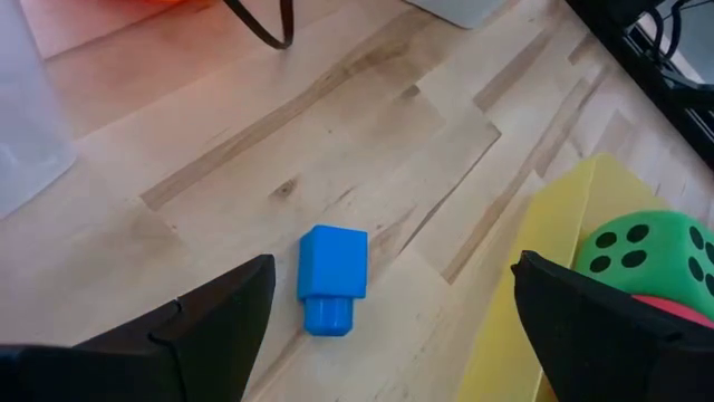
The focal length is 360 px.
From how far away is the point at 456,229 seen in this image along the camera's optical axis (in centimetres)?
28.1

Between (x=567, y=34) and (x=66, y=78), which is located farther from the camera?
(x=567, y=34)

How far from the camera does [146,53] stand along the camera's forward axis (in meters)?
0.227

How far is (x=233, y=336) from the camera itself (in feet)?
0.262

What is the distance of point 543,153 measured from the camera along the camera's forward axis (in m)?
0.354

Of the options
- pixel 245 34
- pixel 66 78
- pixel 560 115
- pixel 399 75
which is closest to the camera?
pixel 66 78

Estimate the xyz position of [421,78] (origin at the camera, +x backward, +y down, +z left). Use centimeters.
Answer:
(-32.0, -11.1, -5.4)

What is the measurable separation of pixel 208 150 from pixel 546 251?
0.235 meters

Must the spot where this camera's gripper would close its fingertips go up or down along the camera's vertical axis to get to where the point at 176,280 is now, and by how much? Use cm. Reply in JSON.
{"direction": "down", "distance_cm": 2.2}

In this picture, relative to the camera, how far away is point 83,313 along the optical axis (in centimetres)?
17.3

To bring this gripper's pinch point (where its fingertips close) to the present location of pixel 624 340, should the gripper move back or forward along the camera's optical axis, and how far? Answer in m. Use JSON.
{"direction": "back", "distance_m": 0.044}

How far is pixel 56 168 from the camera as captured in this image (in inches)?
7.40

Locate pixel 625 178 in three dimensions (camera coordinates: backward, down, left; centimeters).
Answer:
(-28.7, -2.1, -21.2)

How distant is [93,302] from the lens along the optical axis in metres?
0.176

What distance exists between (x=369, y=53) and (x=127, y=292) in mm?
247

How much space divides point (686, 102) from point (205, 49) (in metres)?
0.580

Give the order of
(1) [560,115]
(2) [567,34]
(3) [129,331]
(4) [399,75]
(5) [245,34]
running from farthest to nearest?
(2) [567,34] → (1) [560,115] → (4) [399,75] → (5) [245,34] → (3) [129,331]

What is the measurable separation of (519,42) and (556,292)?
39.7 centimetres

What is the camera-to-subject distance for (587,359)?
0.075 metres

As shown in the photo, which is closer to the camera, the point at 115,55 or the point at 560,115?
the point at 115,55

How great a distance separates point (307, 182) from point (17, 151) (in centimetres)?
15.3

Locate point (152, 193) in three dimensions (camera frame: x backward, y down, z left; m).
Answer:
(-0.203, -0.006, 0.117)

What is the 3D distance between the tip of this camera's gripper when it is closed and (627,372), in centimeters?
6.0

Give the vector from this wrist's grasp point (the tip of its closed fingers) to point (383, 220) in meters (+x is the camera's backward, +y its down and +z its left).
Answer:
(-0.147, -0.008, -0.006)

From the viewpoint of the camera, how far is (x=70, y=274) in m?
0.176

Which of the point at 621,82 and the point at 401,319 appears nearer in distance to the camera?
the point at 401,319

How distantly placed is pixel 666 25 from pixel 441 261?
54.1cm
